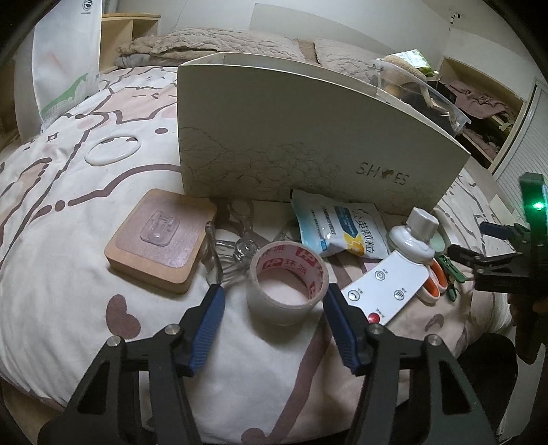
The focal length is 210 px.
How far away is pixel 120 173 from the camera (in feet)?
0.564

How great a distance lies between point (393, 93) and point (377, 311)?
68.8 cm

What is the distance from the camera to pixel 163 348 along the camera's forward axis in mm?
62

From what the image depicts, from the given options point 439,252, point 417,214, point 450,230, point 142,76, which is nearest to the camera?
point 417,214

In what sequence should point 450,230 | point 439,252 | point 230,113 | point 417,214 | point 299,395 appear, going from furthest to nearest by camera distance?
point 450,230
point 439,252
point 417,214
point 230,113
point 299,395

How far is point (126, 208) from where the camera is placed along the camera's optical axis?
147 millimetres

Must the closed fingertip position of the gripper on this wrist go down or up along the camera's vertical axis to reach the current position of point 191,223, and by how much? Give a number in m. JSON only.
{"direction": "up", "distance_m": 0.042}

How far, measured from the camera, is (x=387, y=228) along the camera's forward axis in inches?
7.82

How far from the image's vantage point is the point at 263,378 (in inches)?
3.79

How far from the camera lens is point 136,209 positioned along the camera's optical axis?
0.437ft

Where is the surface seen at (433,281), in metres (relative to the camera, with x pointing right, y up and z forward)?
(0.151, -0.044, 0.151)

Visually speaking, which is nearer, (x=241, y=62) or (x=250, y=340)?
(x=250, y=340)

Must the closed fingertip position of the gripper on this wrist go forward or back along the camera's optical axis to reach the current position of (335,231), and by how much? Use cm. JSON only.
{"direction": "forward", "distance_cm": 2.4}

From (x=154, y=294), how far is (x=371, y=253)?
161 millimetres

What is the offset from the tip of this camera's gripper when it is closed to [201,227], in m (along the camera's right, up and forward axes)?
(-0.048, 0.039, 0.008)

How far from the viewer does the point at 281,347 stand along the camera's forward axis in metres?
0.109

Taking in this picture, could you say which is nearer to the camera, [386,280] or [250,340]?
[250,340]

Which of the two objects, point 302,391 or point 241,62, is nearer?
point 302,391

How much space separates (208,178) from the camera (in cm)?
16.6

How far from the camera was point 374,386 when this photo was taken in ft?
0.151

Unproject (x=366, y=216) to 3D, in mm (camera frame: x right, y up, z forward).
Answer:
(89, 17, 182)

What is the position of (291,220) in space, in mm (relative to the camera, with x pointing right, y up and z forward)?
(17, 11, 173)

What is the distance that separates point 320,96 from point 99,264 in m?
0.190

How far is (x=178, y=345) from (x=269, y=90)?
149mm

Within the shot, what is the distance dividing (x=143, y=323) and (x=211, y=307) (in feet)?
0.153

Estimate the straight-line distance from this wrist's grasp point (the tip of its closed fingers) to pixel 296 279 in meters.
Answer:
0.020

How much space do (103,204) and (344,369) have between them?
22.5 cm
